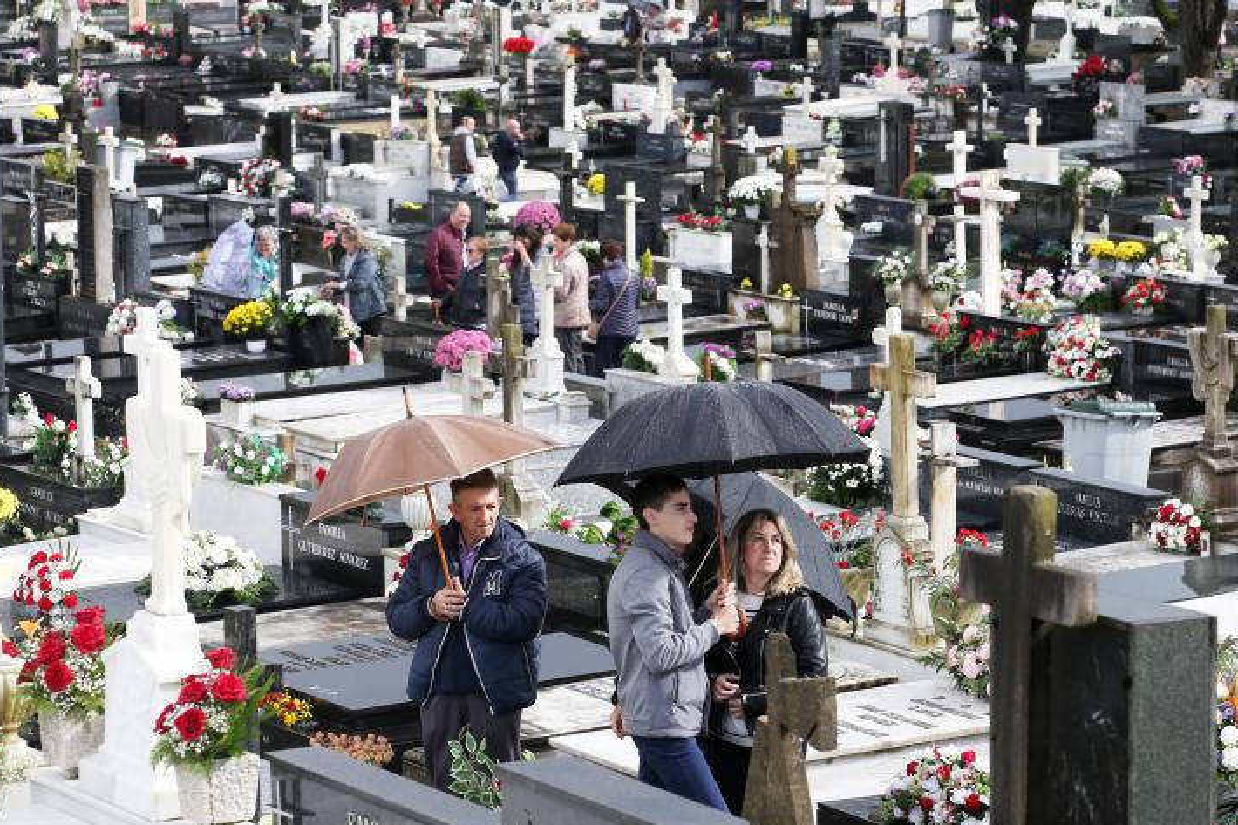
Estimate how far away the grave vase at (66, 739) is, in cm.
1266.4
